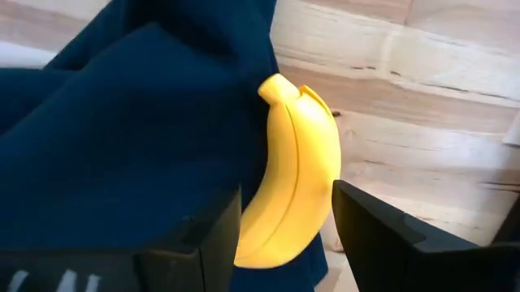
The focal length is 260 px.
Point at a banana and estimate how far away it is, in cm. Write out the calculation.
Pixel: (288, 210)
Endpoints: (280, 266), (305, 86)
Span in pixels = √((305 - 280)² + (266 - 86)²) = 182 px
Actual span ≈ 8.9 cm
Distance = focal length × actual span / span in pixels = 260 × 8.9 / 182 = 12.7 cm
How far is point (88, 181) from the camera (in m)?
0.124
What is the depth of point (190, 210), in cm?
13.9
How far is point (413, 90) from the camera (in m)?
0.130
